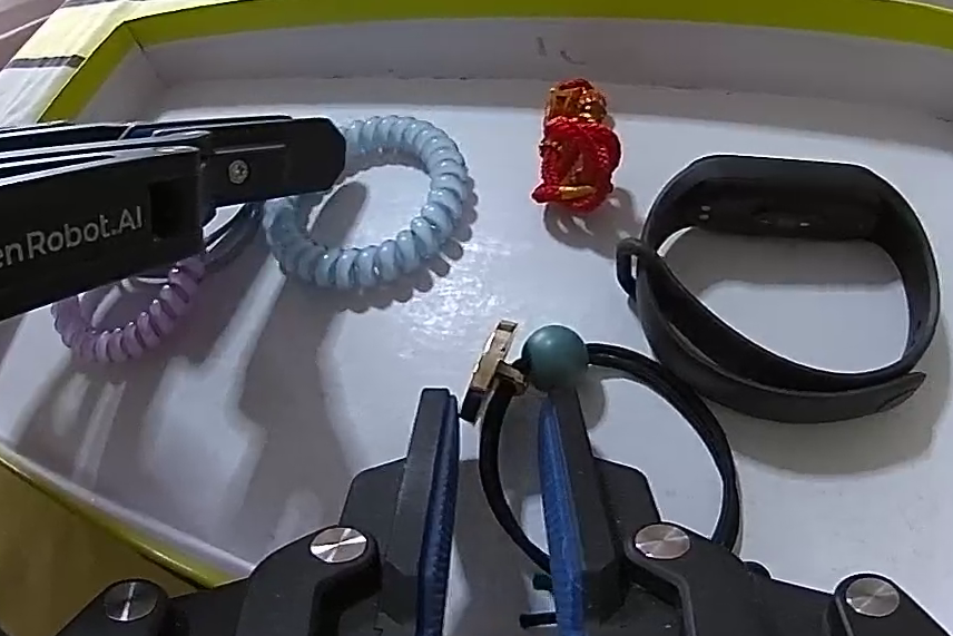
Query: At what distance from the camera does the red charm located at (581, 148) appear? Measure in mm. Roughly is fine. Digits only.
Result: 149
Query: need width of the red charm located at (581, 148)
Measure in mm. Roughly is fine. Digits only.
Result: 18
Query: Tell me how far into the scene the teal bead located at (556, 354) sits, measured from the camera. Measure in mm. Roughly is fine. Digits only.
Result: 129
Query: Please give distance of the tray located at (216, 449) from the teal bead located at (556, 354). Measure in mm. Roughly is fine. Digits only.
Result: 81
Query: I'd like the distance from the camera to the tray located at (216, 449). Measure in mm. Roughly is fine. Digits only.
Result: 144
